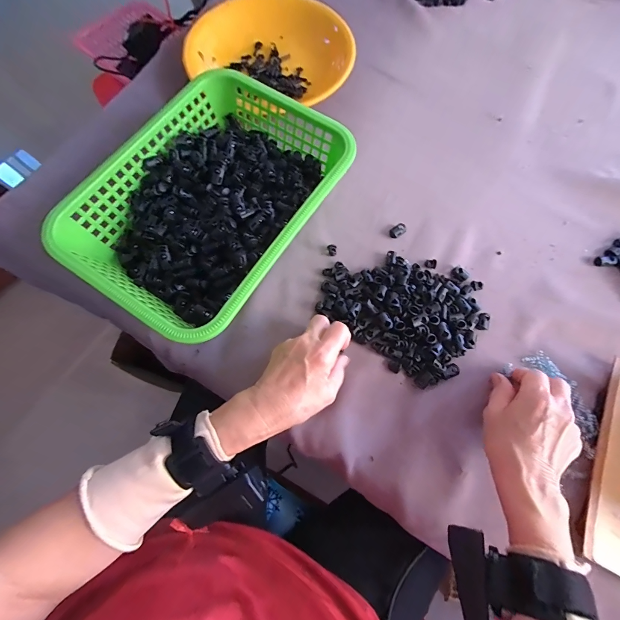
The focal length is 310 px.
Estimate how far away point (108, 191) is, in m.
0.326
